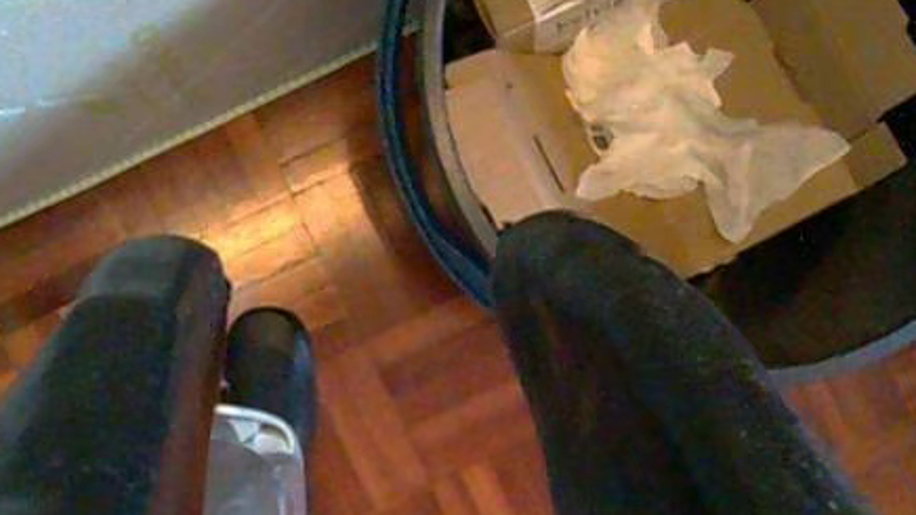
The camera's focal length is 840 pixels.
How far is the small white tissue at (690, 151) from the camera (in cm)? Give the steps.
Actual size: about 13.7 cm
Opposite edges: (563, 57), (765, 207)
Size in pixels = sqrt((765 - 563)^2 + (207 - 57)^2) = 252 px
Depth = focal length * actual size / size in pixels = 840 * 13.7 / 252 = 45.7 cm
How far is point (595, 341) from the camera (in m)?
0.073
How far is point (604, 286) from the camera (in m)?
0.075
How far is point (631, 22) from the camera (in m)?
0.458
